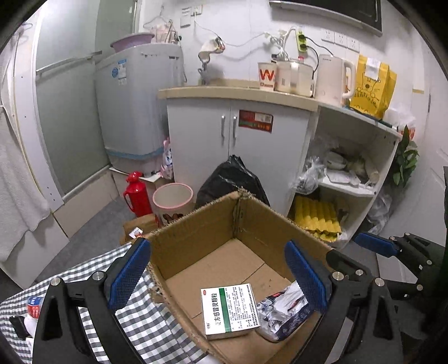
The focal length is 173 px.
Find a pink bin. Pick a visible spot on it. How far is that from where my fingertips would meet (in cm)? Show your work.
Where the fingertips would meet: pixel (216, 237), depth ≈ 13.1 cm
Pink bin: pixel (172, 200), depth ≈ 98.2 cm
Ahead = object depth - fingertip depth = 98.2 - 13.1 = 85.1 cm
Right of the fingertips ≈ -25.9 cm
Down from the fingertips ≈ 1.4 cm
Distance = √(ahead² + right² + down²) = √(85.1² + (-25.9)² + 1.4²) = 89.0 cm
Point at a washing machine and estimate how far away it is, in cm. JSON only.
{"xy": [136, 103], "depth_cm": 73.5}
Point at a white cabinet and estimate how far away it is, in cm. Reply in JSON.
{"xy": [237, 134], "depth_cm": 74.1}
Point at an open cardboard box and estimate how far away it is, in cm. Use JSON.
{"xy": [196, 238], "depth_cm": 32.4}
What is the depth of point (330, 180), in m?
0.714
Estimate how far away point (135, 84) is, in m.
0.674
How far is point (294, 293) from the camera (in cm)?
23.8
